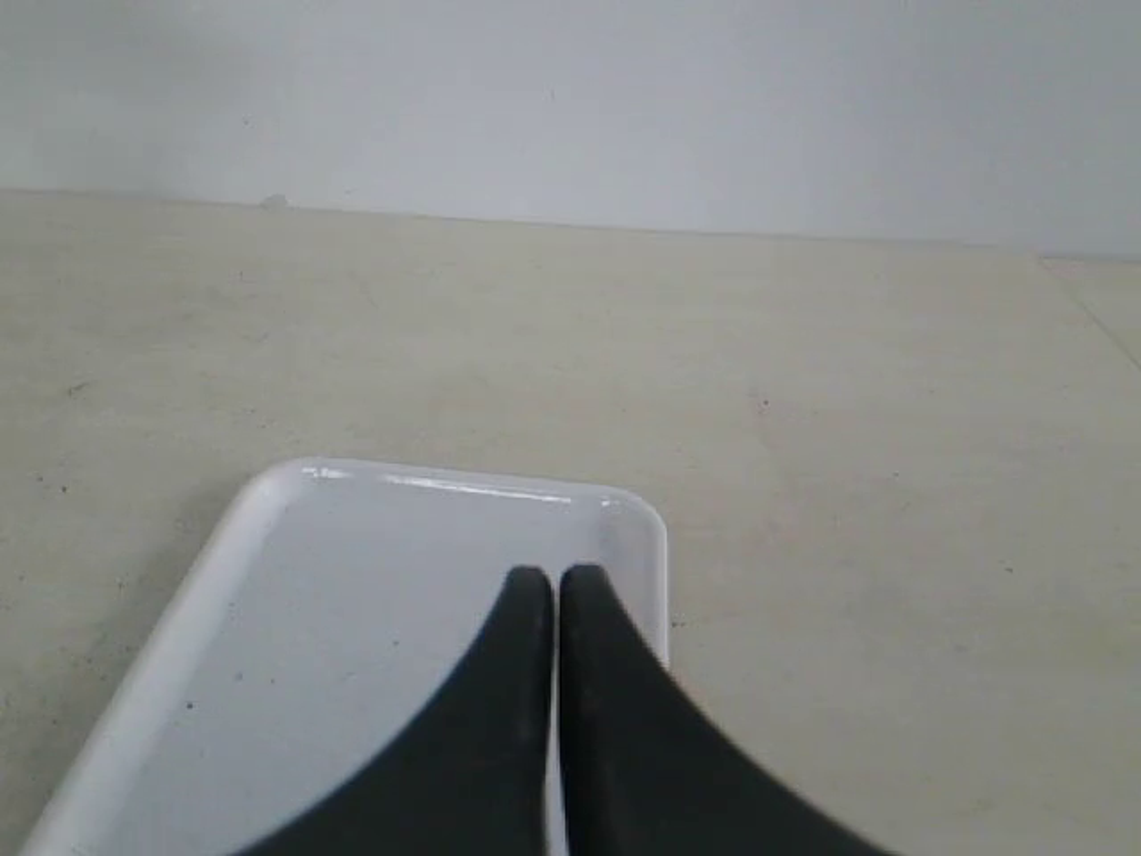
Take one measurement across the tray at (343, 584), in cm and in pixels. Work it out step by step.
Physical span: about 23.0 cm
Edge pixels: (92, 731), (629, 493)
Span in pixels = sqrt((629 - 92)^2 + (731 - 493)^2) = 587 px
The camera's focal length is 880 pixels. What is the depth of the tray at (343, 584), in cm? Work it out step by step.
Depth = focal length * physical span / span in pixels = 880 * 23.0 / 587 = 34.5 cm
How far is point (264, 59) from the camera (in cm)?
61.0
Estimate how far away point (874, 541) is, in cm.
40.7
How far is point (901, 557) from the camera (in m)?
0.400
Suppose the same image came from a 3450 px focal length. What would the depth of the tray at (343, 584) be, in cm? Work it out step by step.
Depth = focal length * physical span / span in pixels = 3450 * 23.0 / 587 = 135.2 cm
